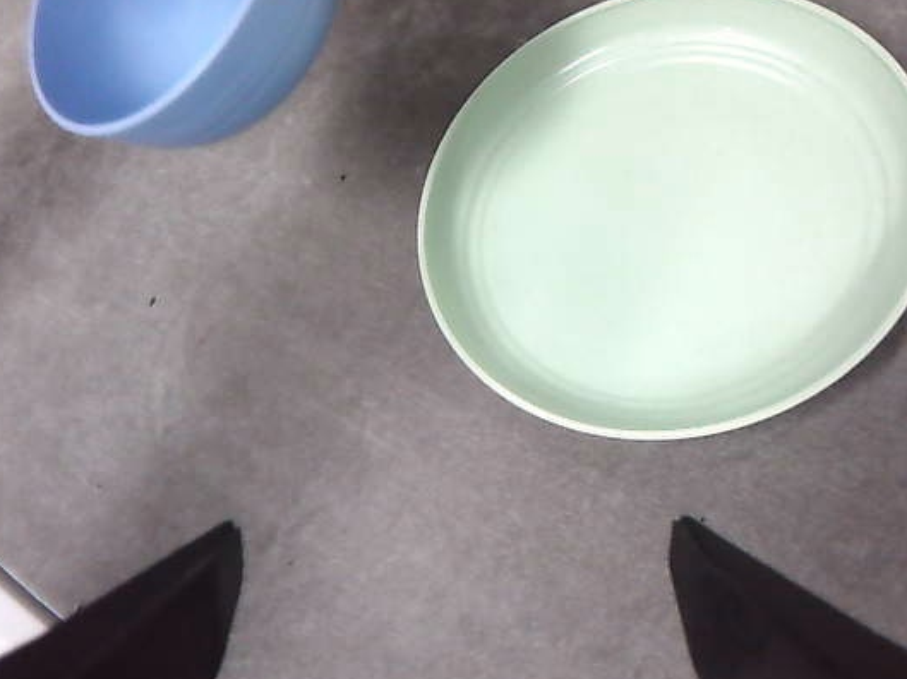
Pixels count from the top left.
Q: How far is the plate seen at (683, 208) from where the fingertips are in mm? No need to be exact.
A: The plate is 243 mm away.
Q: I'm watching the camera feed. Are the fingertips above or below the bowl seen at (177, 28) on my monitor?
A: The fingertips appear below the bowl seen at (177, 28) in the picture.
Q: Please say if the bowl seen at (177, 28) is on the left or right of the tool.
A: left
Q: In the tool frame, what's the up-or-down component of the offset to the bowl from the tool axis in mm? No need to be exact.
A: Offset is 84 mm up.
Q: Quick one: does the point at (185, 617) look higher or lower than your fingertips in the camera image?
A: The point at (185, 617) is lower in the camera image.
